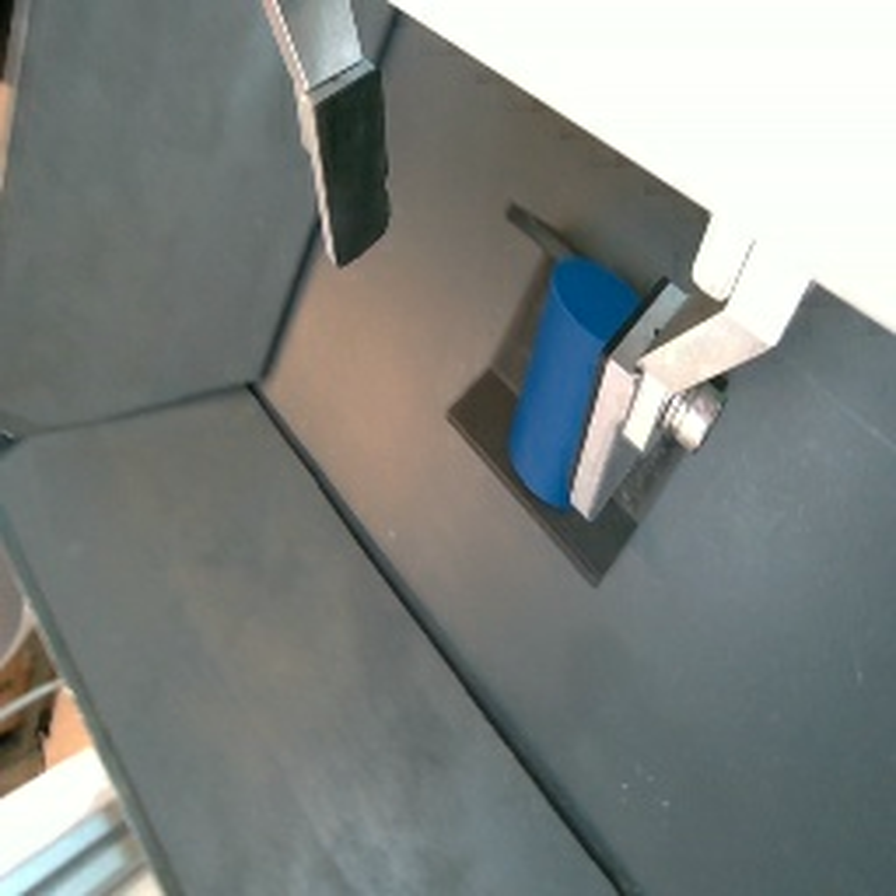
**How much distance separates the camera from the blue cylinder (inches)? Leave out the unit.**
9.7

